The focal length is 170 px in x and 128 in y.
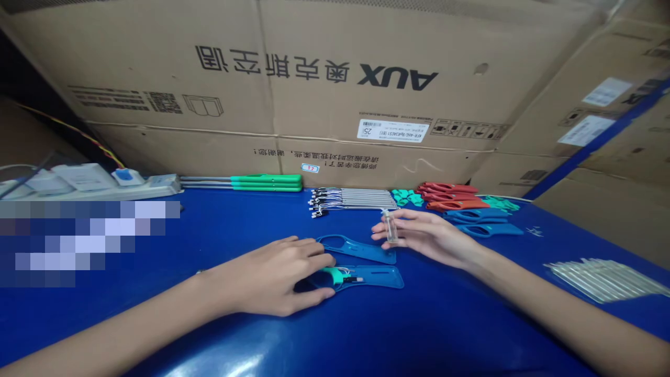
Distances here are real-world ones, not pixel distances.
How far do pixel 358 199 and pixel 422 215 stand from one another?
0.180 metres

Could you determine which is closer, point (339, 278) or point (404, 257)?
point (339, 278)

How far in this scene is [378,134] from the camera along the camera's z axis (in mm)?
354

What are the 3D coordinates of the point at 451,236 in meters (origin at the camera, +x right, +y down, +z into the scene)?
(0.132, 0.075, 0.199)

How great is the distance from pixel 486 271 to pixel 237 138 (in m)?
0.501

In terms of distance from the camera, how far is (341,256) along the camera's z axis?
0.856 feet

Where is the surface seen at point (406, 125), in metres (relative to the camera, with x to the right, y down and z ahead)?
(0.136, -0.170, 0.345)

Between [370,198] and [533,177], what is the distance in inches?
19.62

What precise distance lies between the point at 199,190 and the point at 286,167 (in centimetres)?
21.0

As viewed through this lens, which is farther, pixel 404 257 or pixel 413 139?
pixel 413 139

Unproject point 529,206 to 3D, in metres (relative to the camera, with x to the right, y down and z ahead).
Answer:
(0.552, 0.069, 0.492)

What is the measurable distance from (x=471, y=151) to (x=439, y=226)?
31.9 cm

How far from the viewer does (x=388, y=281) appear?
0.754 ft

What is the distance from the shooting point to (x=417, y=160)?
1.342 feet

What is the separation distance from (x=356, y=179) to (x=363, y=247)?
0.231m

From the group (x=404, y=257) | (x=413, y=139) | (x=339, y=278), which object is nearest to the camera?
(x=339, y=278)

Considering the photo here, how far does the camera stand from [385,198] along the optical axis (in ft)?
1.406

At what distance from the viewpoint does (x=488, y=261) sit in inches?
7.75

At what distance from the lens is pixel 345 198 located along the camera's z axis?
40.8 centimetres

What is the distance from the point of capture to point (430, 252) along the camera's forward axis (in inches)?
9.33

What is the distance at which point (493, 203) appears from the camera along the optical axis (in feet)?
1.520

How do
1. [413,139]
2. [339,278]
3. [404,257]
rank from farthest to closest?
1. [413,139]
2. [404,257]
3. [339,278]
